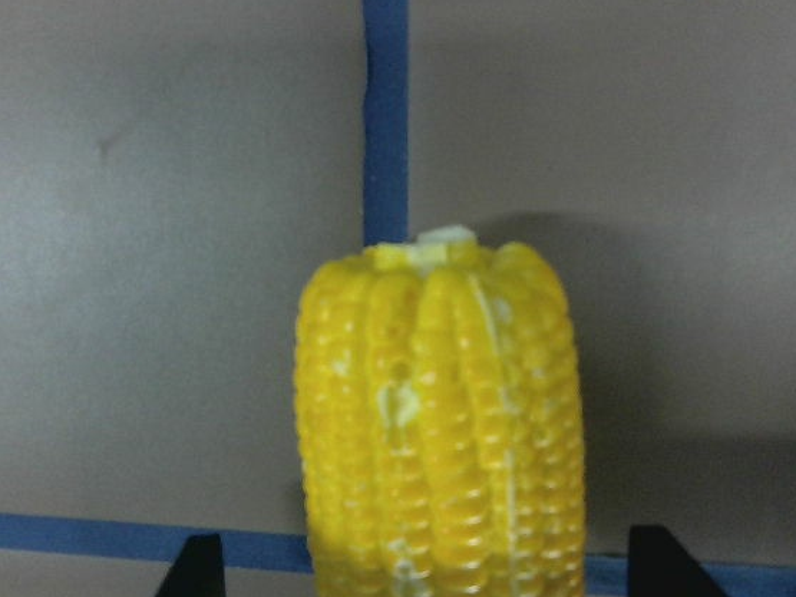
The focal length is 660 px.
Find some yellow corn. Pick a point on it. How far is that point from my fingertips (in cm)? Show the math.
Where the fingertips would meet: at (421, 545), depth ≈ 16.0 cm
Yellow corn: at (441, 422), depth ≈ 10.5 cm
Ahead = object depth - fingertip depth = 10.5 - 16.0 = -5.5 cm
Right of the fingertips ≈ -0.1 cm
Down from the fingertips ≈ -3.9 cm
Straight-line distance = sqrt(ahead^2 + right^2 + down^2) = sqrt((-5.5)^2 + (-0.1)^2 + (-3.9)^2) = 6.7 cm
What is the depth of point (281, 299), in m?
0.154
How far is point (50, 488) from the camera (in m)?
0.170
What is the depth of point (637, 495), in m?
0.151
